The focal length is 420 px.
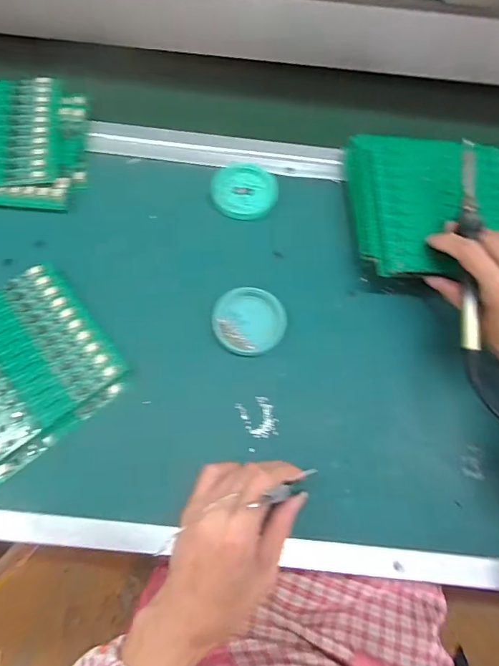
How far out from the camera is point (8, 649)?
2.882ft

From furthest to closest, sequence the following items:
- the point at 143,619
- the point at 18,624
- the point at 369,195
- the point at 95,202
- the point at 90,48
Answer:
1. the point at 18,624
2. the point at 90,48
3. the point at 95,202
4. the point at 369,195
5. the point at 143,619

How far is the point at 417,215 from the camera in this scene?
0.397m

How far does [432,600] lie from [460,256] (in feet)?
1.260

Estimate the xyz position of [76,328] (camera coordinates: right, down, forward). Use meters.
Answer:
(-0.155, -0.005, 0.380)

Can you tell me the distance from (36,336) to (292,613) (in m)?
0.362

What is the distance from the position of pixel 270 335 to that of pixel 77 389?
6.88 inches

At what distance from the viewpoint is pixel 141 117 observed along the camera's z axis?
64.1 cm

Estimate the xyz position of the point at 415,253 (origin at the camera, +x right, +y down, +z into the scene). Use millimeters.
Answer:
(151, -73, 385)

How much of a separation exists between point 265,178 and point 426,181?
6.46 inches

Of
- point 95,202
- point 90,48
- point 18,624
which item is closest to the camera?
point 95,202

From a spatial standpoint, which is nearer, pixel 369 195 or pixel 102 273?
pixel 369 195

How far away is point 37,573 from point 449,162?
1075 mm

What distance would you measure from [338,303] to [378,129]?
36.4 cm

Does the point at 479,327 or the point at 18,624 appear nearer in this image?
the point at 479,327

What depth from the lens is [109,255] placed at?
477mm

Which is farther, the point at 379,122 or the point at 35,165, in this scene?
the point at 379,122

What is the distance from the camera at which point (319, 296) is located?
428mm

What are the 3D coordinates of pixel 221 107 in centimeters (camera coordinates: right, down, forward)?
(-4.4, -35.7, 66.0)

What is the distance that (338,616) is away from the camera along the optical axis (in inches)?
18.20

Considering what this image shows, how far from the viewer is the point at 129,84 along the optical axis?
0.624 meters

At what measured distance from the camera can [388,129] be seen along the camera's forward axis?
623mm

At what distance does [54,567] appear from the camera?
94.4 cm
